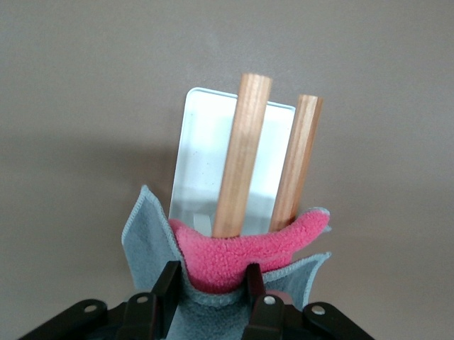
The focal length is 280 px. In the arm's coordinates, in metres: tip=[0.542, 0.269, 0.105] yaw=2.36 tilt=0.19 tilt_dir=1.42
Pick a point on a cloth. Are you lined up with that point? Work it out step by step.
Cloth: pixel (235, 252)
Spot straight below the gripper: (212, 276)
Error right in the picture: about 0.011 m
Error up in the picture: about 0.027 m
Picture right, in the arm's axes = (cos(yaw), sin(yaw)) = (cos(2.36), sin(2.36)) = (-0.710, 0.704)
Picture up, in the arm's axes = (-sin(yaw), cos(yaw)) = (-0.704, -0.710)
Move = error right * picture right + error up * picture up = 0.011 * (-0.710, 0.704) + 0.027 * (-0.704, -0.710) = (-0.027, -0.011) m
New position = tip + move = (0.542, 0.269) + (-0.027, -0.011) = (0.515, 0.258) m
Distance to move = sqrt((-0.027)^2 + (-0.011)^2) = 0.029 m
Lined up (within 0.02 m)? 0.029 >= 0.02, so no
